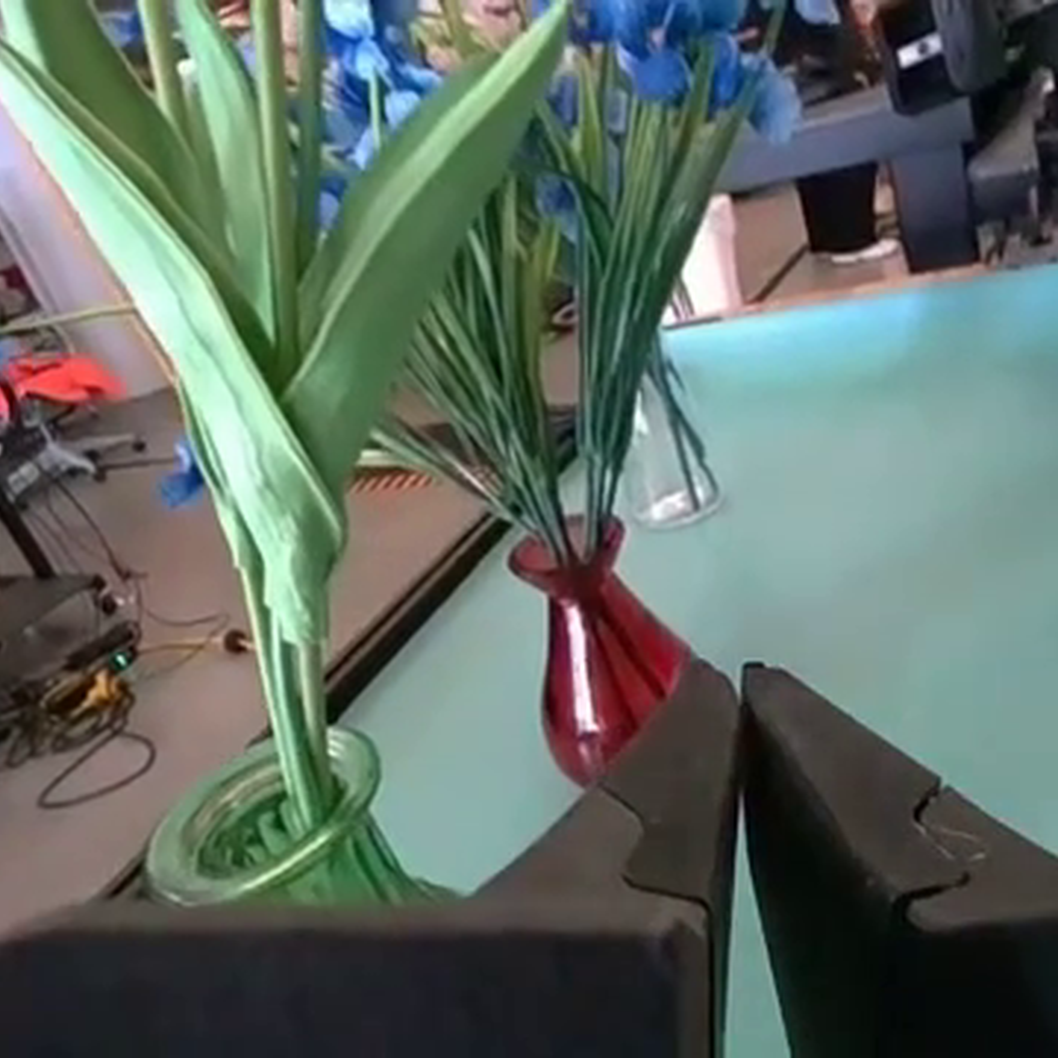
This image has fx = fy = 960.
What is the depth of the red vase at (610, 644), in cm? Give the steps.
Actual span ≈ 4.8 cm
Edge pixels: (547, 658), (670, 632)
Span in pixels = √((670 − 547)² + (658 − 632)²) = 126 px
Distance = focal length × actual span ÷ span in pixels = 960 × 4.8 ÷ 126 = 36.6 cm
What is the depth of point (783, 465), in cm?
57.1
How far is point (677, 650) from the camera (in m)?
0.368
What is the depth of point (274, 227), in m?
0.155
